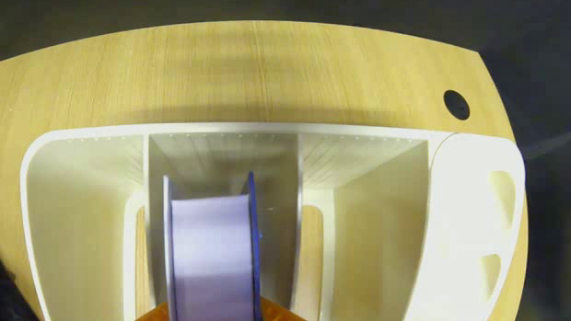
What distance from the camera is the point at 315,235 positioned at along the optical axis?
0.33 meters

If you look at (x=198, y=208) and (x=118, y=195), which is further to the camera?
(x=118, y=195)

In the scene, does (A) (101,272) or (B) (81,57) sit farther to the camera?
(B) (81,57)

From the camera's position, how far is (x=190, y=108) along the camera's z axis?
0.34 m

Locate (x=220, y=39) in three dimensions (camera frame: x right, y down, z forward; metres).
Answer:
(-0.080, -0.194, 0.375)

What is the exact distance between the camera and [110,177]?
22.7 cm

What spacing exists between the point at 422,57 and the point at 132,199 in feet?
1.57

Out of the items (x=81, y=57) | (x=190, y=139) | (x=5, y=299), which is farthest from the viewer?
(x=81, y=57)

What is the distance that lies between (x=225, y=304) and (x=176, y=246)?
0.04m

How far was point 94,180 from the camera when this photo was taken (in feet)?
0.69

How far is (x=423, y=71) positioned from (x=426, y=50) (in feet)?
0.19

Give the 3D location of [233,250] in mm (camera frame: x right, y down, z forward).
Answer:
(-21, 44, 120)

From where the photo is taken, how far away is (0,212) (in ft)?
0.86

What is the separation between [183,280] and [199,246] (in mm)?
18

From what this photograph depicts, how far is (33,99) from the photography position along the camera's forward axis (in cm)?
31.8

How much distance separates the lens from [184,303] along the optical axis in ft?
0.35

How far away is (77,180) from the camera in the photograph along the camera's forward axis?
18.6 centimetres

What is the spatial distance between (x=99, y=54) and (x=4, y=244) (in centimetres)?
35.1

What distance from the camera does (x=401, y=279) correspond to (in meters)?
0.19

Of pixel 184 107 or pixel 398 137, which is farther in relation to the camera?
pixel 184 107

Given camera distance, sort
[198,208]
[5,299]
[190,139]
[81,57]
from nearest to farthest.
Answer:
[198,208]
[190,139]
[5,299]
[81,57]

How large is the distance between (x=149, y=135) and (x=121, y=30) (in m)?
0.34

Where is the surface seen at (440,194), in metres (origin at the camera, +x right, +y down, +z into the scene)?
(0.099, 0.021, 0.168)
